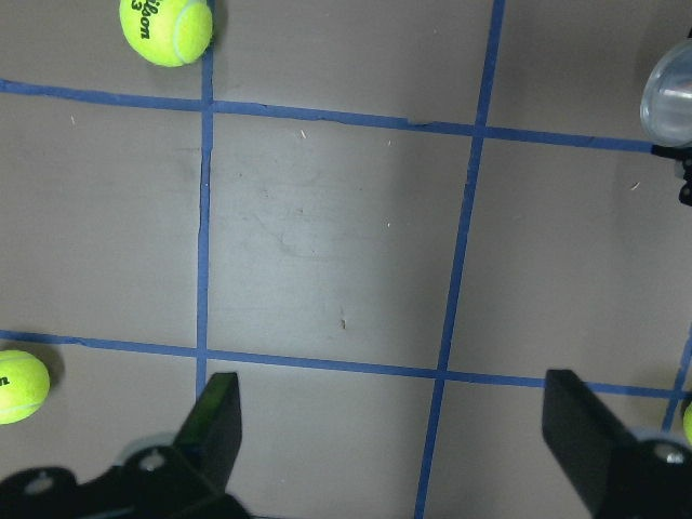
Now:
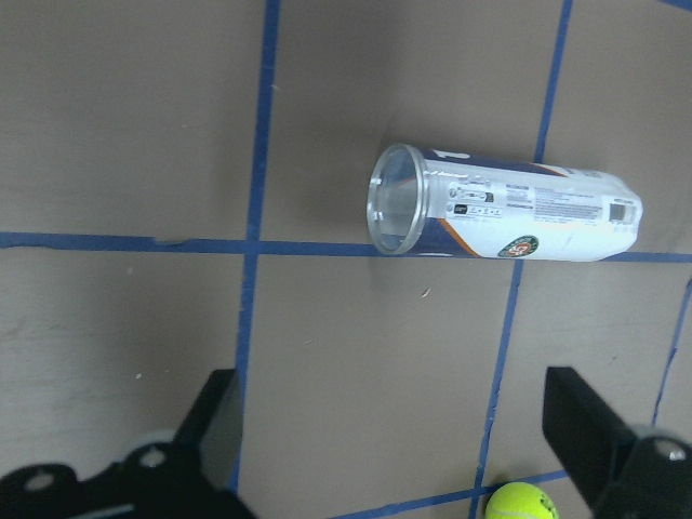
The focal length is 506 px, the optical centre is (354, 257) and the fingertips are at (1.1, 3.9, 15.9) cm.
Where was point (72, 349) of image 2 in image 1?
[348, 198]
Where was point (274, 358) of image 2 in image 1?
[490, 227]
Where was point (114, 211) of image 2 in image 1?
[381, 97]
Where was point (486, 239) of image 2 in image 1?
out of view
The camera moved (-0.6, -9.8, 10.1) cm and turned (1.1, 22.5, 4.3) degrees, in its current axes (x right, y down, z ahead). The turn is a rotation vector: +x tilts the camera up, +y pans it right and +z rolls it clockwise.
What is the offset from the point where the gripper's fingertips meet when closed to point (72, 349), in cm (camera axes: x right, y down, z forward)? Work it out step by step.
Match in image 1: (348, 198)
Lens distortion: small
Without the rotation = (348, 198) rotated by (-1.1, -22.5, -4.3) degrees = (133, 212)
Parallax in y = 212 - 349 = -137 px
Pixels from centre = 212 - 257 = -45 px
Depth = (focal length × move down - pixels from centre × move ahead) / parallax = (506 × (-9.8) - (-45) × 10.1) / (-137) = (-4958.8 - (-454.5)) / (-137) = -4504.3 / (-137) = 32.9 cm
Right of the camera = (x - centre x) × depth / focal length = (72 - 354) × 32.9 / 506 = -18.3 cm
Down from the camera = (y - centre y) × depth / focal length = (349 - 257) × 32.9 / 506 = 6.0 cm
Offset = (right, down, depth) - fingertips = (-18.3, 6.0, 32.9) - (1.1, 3.9, 15.9) = (-19.4, 2.1, 17.0) cm
Between the fingers? no
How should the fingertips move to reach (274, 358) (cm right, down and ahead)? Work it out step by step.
Match in image 1: (490, 227)
Lens distortion: small
Without the rotation = (490, 227) rotated by (-1.1, -22.5, -4.3) degrees = (286, 235)
Parallax in y = 235 - 358 = -123 px
Pixels from centre = 235 - 257 = -22 px
Depth = (focal length × move down - pixels from centre × move ahead) / parallax = (506 × (-9.8) - (-22) × 10.1) / (-123) = (-4958.8 - (-222.2)) / (-123) = -4736.6 / (-123) = 38.5 cm
Right of the camera = (x - centre x) × depth / focal length = (274 - 354) × 38.5 / 506 = -6.1 cm
Down from the camera = (y - centre y) × depth / focal length = (358 - 257) × 38.5 / 506 = 7.7 cm
Offset = (right, down, depth) - fingertips = (-6.1, 7.7, 38.5) - (1.1, 3.9, 15.9) = (-7.2, 3.8, 22.6) cm
Between the fingers? no
